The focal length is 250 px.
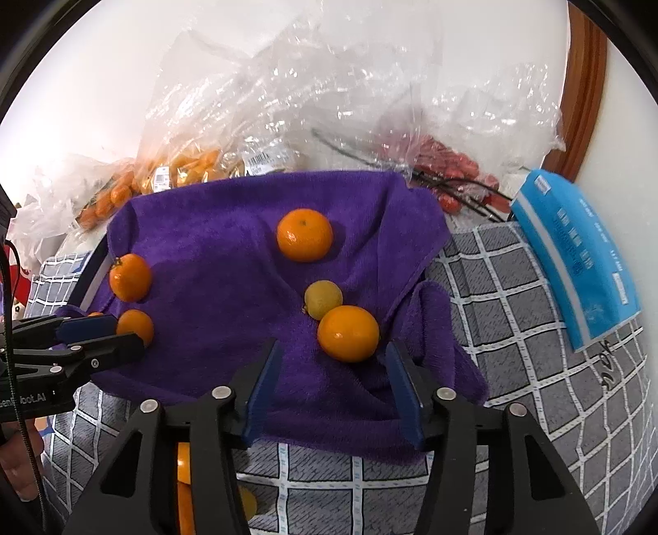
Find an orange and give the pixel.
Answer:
(348, 333)

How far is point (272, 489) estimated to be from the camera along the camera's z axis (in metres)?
0.105

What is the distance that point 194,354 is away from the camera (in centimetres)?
15.3

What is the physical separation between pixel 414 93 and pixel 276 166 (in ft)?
0.518

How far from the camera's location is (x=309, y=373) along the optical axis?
14.2 centimetres

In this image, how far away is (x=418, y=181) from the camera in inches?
8.97

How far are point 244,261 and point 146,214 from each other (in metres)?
0.166

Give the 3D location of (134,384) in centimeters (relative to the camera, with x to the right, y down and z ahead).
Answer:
(-12.0, 6.3, 10.8)

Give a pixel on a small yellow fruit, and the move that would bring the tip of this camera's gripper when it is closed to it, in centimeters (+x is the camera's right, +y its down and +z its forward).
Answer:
(324,305), offset (-0.7, -2.1, 2.4)

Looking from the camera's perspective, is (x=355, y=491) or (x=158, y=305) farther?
(x=158, y=305)

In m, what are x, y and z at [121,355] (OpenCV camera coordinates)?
(-0.125, 0.044, 0.105)

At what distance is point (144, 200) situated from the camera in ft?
0.755

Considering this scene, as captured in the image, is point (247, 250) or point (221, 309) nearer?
point (221, 309)

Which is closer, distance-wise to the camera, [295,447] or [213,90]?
[295,447]

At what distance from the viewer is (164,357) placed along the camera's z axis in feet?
0.494

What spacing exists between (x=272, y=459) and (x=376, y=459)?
5.9cm

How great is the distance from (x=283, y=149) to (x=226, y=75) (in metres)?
0.142

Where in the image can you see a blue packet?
[576, 255]

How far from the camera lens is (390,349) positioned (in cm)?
10.5

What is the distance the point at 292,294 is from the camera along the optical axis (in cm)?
17.3
